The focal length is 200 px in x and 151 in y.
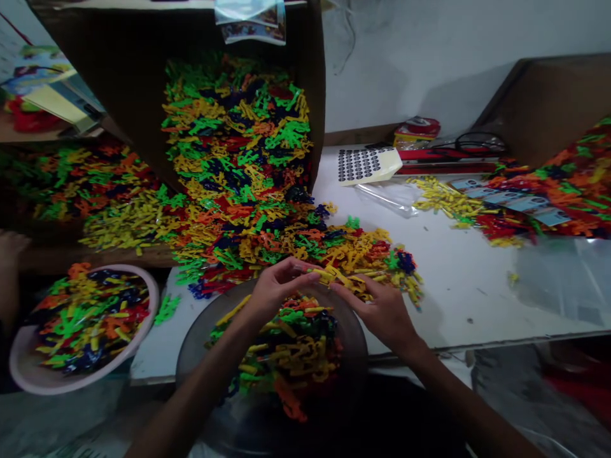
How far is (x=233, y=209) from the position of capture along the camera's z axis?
62.5 cm

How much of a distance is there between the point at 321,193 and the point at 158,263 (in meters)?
0.663

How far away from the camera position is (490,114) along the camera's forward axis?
985 millimetres

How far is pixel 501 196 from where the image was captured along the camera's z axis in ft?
2.300

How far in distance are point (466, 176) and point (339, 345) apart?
978 millimetres

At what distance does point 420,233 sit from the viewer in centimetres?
65.5

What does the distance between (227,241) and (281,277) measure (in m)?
0.329

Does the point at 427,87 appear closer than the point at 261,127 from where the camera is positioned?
No

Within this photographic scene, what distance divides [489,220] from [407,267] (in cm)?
37.9

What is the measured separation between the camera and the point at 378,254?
1.854ft

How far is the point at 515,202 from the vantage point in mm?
647

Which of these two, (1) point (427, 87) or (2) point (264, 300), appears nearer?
(2) point (264, 300)

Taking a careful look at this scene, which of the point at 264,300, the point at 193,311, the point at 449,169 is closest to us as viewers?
the point at 264,300

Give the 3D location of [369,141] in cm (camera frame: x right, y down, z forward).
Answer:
(34.7, -63.5, 108.9)

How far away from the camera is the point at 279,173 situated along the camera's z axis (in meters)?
0.690

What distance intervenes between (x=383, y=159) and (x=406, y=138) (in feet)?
0.834

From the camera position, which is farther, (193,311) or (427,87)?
(427,87)

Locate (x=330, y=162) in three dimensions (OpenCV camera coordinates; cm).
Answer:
(12.2, -44.8, 100.5)

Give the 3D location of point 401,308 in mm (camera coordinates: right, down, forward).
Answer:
(122, 136, 258)

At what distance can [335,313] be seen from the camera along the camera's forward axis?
1.443 ft

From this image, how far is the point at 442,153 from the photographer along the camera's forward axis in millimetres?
813

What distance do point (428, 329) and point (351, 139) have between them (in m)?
1.156

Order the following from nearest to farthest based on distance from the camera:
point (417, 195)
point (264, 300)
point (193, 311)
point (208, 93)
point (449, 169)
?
point (264, 300), point (193, 311), point (208, 93), point (417, 195), point (449, 169)
